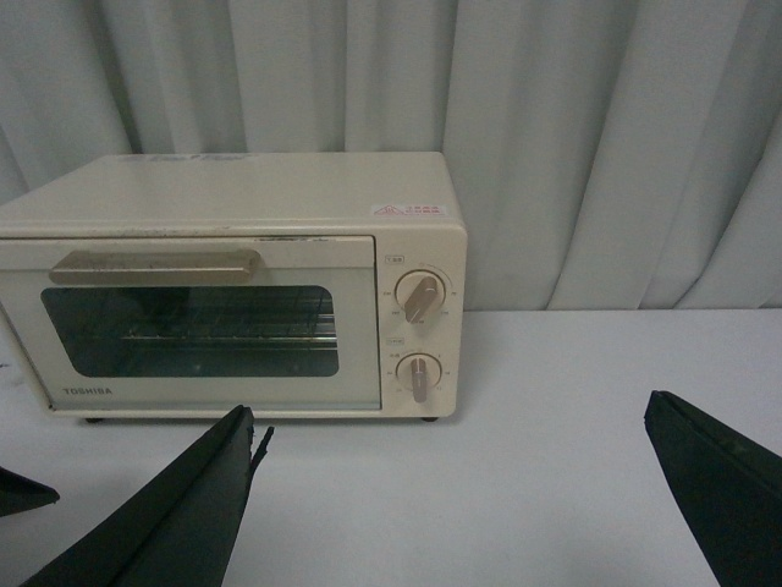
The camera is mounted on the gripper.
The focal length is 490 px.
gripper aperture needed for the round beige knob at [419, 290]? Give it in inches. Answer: 1.4
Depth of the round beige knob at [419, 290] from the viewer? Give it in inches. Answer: 13.7
